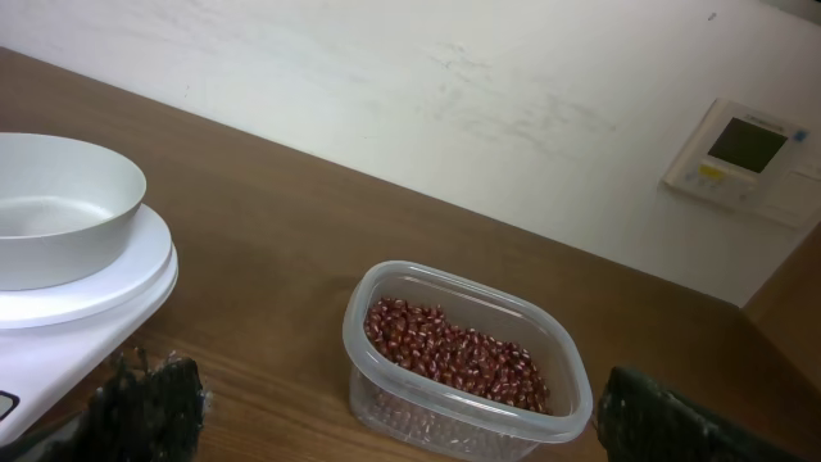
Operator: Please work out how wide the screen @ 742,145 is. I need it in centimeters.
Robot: 5.4 cm
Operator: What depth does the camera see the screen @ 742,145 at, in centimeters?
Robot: 54.5 cm
